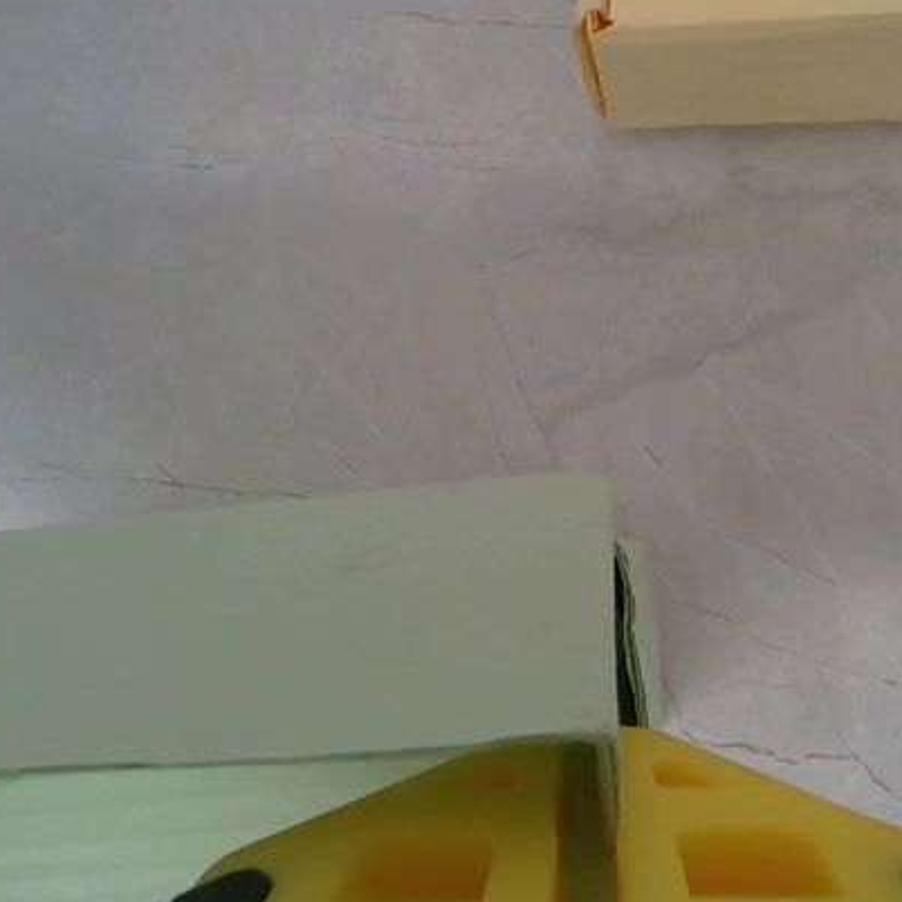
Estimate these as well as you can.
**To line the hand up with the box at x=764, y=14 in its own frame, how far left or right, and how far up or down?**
right: 3.3 centimeters; up: 7.2 centimeters

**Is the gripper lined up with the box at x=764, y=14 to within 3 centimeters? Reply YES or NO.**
NO

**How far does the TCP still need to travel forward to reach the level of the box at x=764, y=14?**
10.7 centimeters

